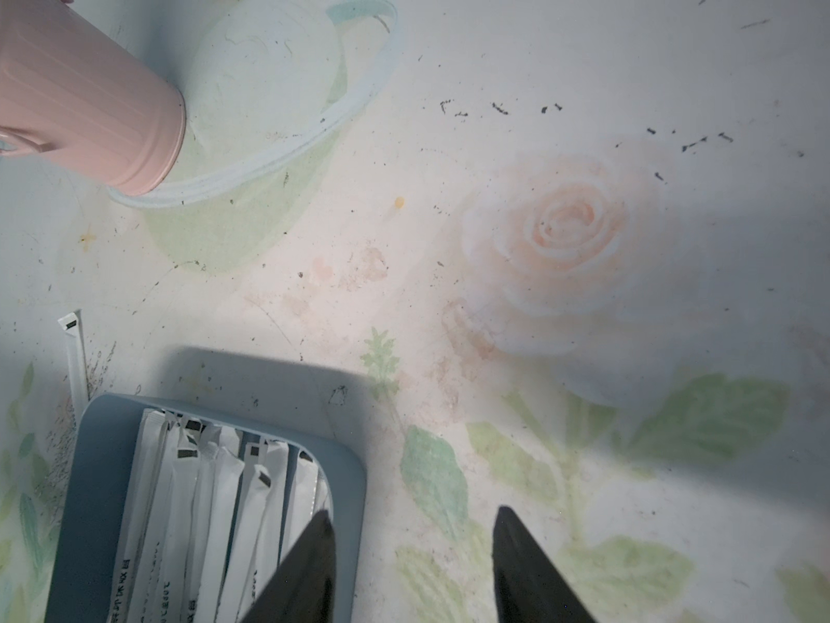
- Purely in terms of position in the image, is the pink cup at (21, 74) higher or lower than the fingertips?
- In the image, the pink cup at (21, 74) appears higher than the fingertips.
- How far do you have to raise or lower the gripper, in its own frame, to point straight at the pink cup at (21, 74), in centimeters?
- You'd move 11.6 centimeters up.
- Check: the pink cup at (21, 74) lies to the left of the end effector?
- yep
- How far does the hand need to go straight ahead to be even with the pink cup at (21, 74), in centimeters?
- Still 17.0 centimeters.
